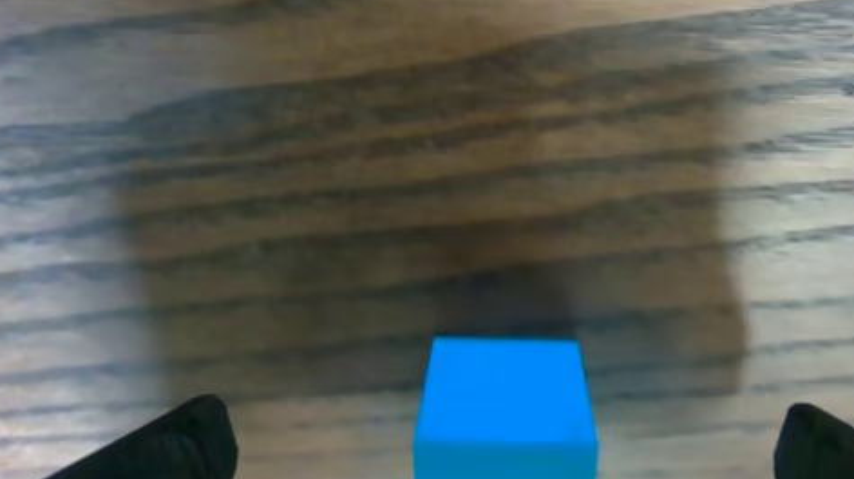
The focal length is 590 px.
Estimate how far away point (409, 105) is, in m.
0.089
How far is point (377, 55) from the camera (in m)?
0.086
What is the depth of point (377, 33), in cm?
8.5
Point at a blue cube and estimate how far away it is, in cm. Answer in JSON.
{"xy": [505, 450], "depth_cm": 8.2}
